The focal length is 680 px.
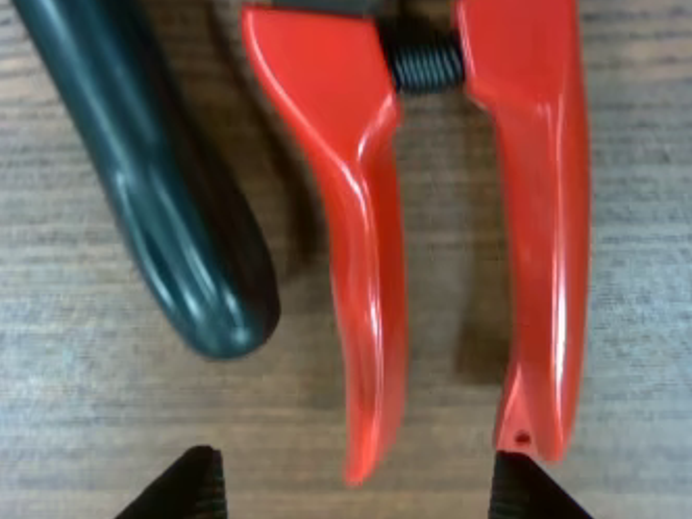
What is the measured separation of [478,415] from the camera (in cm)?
15.3

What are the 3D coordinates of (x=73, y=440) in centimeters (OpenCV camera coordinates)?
(-6.2, 4.1, 15.5)

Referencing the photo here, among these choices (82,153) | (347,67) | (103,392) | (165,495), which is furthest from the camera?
(103,392)

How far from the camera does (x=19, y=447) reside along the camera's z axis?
0.512 feet

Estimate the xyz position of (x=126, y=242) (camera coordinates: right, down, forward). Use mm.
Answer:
(-37, -3, 114)

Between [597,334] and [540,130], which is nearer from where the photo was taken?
[540,130]

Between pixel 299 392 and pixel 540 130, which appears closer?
pixel 540 130

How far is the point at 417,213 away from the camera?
130 mm

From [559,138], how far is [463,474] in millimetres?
89

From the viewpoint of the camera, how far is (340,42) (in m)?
0.102

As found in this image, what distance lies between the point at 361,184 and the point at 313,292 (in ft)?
0.118

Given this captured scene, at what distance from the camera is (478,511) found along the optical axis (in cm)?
16.7

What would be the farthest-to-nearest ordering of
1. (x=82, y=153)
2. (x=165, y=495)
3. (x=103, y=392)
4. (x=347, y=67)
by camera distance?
(x=103, y=392) → (x=82, y=153) → (x=347, y=67) → (x=165, y=495)

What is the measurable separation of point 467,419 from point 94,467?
0.285 feet

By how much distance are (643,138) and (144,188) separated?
8.9 cm

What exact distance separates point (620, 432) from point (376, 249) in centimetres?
8.3

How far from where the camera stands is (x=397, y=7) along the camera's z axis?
0.346 feet

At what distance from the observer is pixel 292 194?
0.420ft

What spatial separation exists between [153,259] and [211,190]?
0.049 ft

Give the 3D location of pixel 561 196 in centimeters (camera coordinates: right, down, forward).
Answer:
(3.5, -1.0, 10.9)

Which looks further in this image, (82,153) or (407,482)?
(407,482)

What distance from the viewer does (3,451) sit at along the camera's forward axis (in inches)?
6.16

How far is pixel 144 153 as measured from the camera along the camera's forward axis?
105 mm
